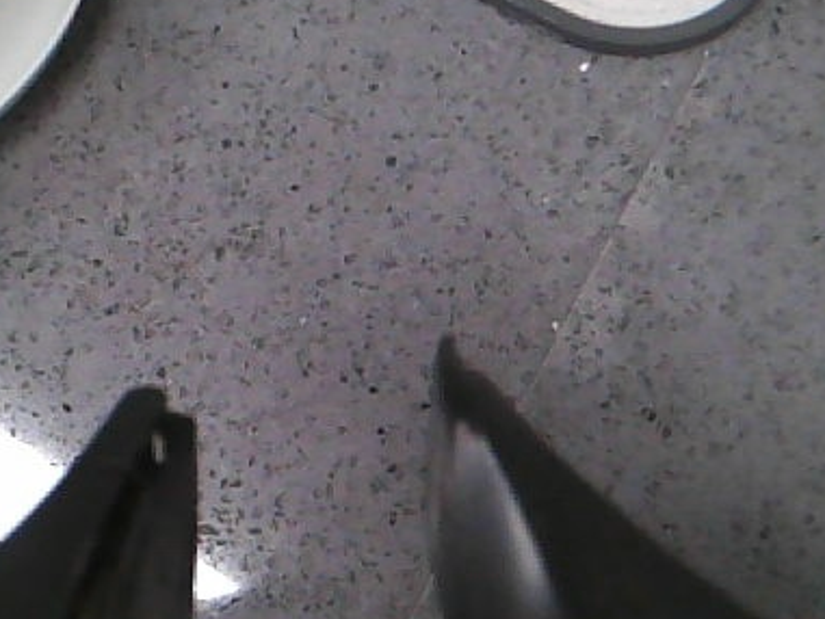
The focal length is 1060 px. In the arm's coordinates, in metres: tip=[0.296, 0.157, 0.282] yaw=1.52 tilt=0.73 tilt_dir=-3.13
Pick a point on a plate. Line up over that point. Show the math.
Plate: at (5, 40)
Going straight down, the gripper lands at: (349, 532)
Gap right in the picture ≈ -0.093 m
Gap up in the picture ≈ 0.135 m
Picture right, in the arm's axes = (cos(yaw), sin(yaw)) = (cos(1.52), sin(1.52)) = (0.051, 0.999)
Picture up, in the arm's axes = (-sin(yaw), cos(yaw)) = (-0.999, 0.051)
Move = gap right × picture right + gap up × picture up = -0.093 × (0.051, 0.999) + 0.135 × (-0.999, 0.051) = (-0.140, -0.086) m
Target = tip + move = (0.296, 0.157) + (-0.140, -0.086) = (0.156, 0.071) m
Length of the move = √((-0.140)² + (-0.086)²) = 0.164 m
Lined up before moving (within 0.02 m)? 0.164 ≥ 0.02, so no
